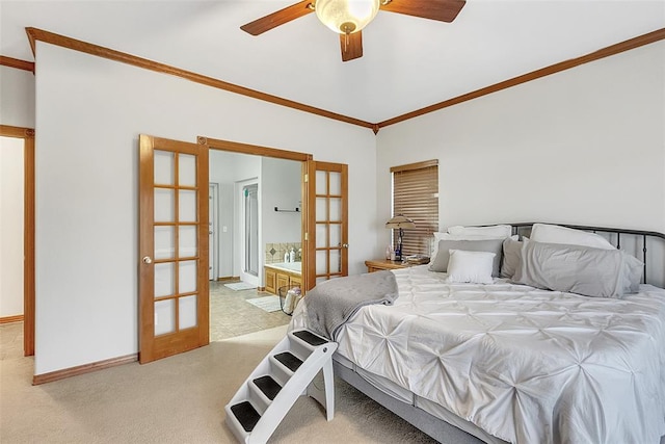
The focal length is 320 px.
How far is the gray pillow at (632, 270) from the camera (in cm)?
229.3
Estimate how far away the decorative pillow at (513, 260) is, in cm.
286.3
